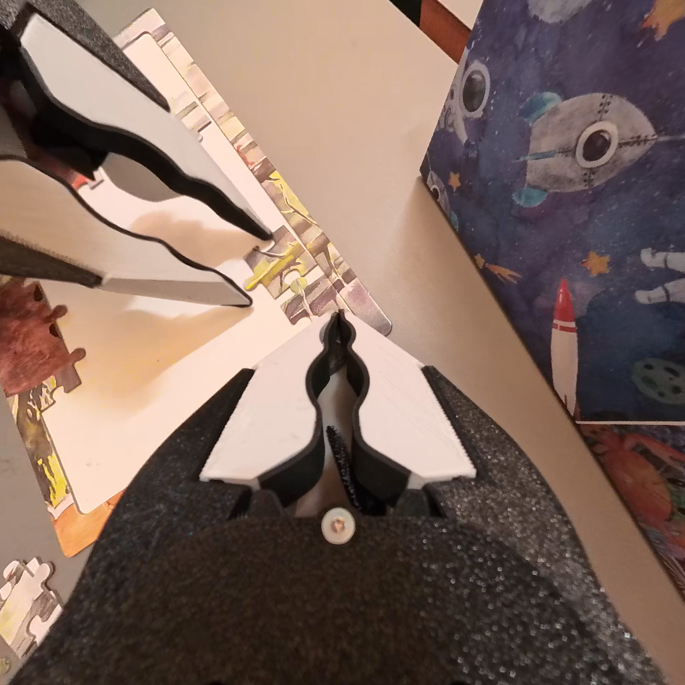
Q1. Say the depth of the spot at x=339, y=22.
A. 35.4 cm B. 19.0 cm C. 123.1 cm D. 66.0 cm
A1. B

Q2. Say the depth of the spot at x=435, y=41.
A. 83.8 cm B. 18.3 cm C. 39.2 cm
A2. B

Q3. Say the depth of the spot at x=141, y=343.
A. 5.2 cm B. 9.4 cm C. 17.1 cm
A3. C

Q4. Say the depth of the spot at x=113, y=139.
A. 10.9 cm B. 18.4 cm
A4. A

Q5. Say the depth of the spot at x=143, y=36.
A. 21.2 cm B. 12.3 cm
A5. A

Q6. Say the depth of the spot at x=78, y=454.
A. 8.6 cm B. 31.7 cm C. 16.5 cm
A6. C

